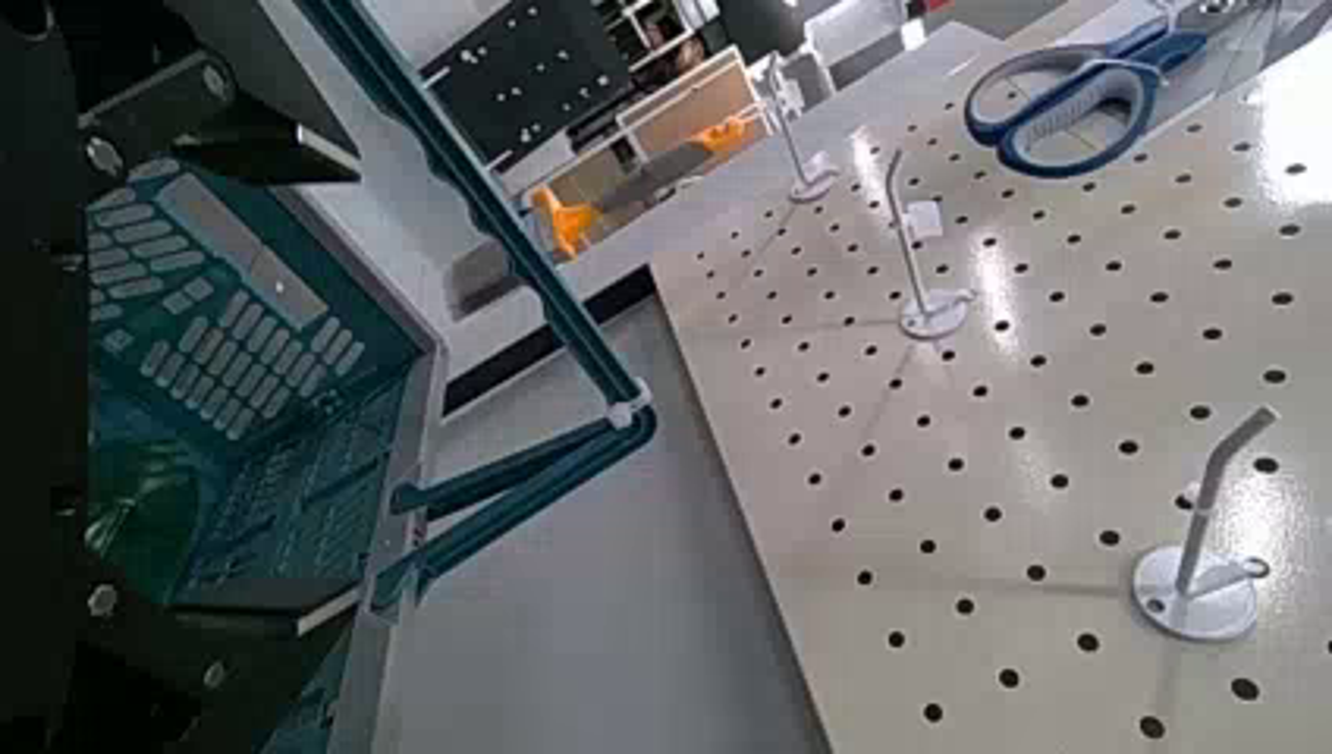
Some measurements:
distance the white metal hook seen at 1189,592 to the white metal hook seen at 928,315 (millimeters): 174
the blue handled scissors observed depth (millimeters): 272
